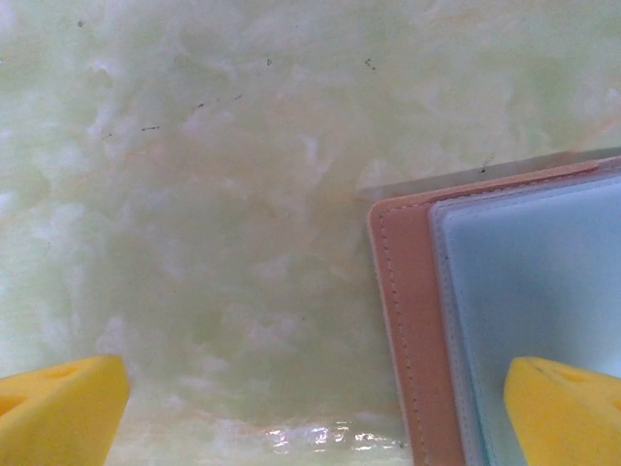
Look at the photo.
Between the surface at 75,35 and the surface at 609,216, what's closest to the camera?
The surface at 609,216
How far is the surface at 60,156 from me, looking through this camera?
11.9 centimetres
Estimate how far the surface at 334,45 lies from the surface at 60,156 in the physical scene.
9.1 centimetres
How much is the distance from the surface at 124,250 to the surface at 75,35?
6.9 centimetres
what depth is the surface at 334,45 at
10.8 centimetres
Can you tell if the surface at 141,230 is more than 7 centimetres away from the camera? (yes/no)
Yes
Estimate how far from the lens the surface at 520,226 is.
9.9 centimetres
In this picture, how far from the camera is the surface at 124,250?
11.7 centimetres
